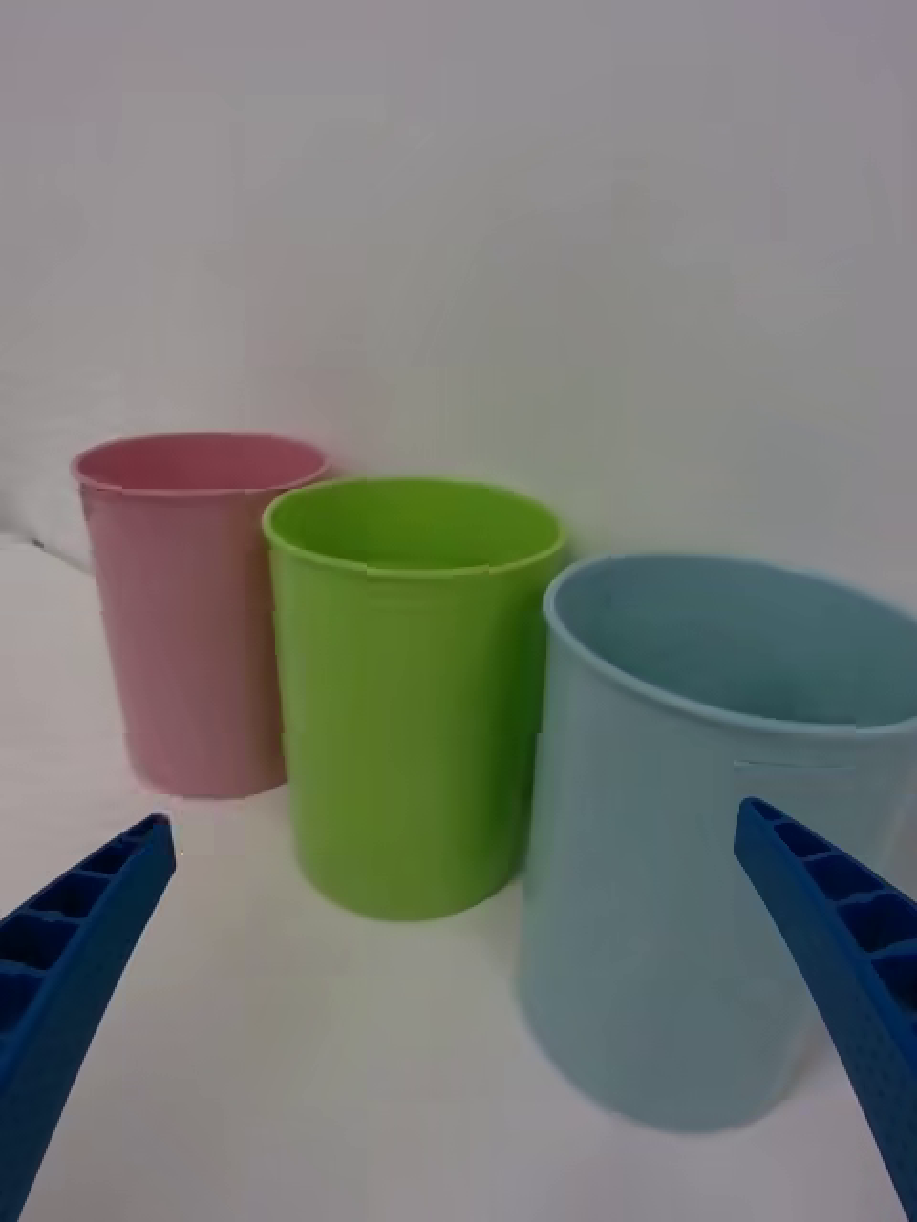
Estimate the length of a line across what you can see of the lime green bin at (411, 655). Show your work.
Actual size ≈ 26.1 cm
Opposite edges: (414, 480), (414, 917)
Apparent size = 917 - 480 = 437 px
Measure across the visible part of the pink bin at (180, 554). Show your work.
Actual size ≈ 25.6 cm
Opposite edges: (200, 434), (200, 795)
Apparent size = 795 - 434 = 361 px
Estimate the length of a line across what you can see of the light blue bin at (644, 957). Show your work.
Actual size ≈ 26.2 cm
Opposite edges: (699, 1129), (740, 559)
Apparent size = √((740 - 699)² + (1129 - 559)²) = 571 px
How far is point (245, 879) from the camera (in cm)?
45.1
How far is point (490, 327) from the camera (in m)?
0.437
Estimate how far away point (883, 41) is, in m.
0.296
